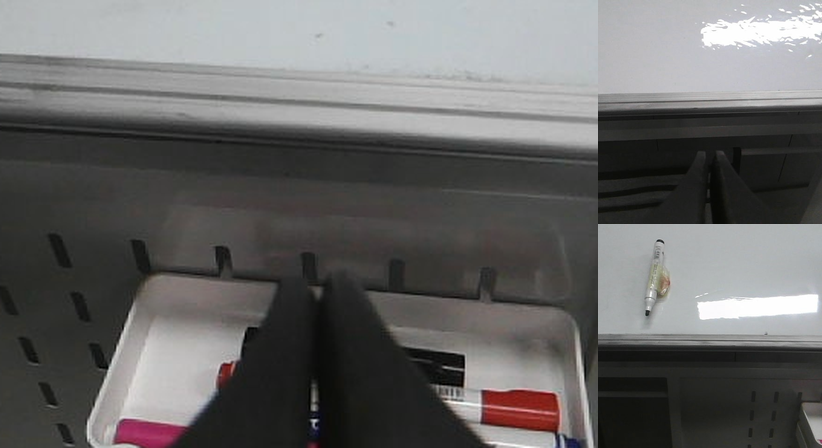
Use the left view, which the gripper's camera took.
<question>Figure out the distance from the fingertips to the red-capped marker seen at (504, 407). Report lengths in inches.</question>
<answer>8.9 in.</answer>
